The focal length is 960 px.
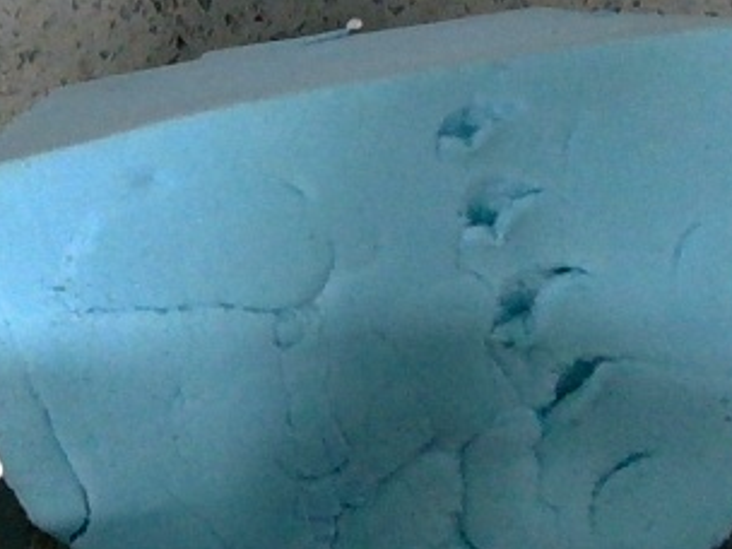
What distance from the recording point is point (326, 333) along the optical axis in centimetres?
7.1

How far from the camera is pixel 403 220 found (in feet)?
0.23

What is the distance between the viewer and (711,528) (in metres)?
0.08

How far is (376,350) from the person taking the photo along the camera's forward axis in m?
0.07

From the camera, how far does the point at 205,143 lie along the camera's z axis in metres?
0.07

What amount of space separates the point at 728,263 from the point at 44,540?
0.06 meters

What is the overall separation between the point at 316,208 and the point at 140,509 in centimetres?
2.7

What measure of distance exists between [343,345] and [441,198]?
0.042ft

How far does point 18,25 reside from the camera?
18.8 centimetres

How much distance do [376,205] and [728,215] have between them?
26 millimetres

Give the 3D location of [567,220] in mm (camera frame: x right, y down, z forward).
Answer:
(14, -4, 72)

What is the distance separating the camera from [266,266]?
0.07 metres

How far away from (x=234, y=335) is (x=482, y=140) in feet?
0.07

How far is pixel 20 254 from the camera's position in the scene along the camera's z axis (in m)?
0.07

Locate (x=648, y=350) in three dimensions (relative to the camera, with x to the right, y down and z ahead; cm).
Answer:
(2.1, 0.6, 7.5)

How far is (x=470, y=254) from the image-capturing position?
71 mm

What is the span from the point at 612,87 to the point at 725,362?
2.3 cm

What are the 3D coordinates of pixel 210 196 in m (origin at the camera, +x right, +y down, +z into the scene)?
(-0.011, -0.006, 0.068)
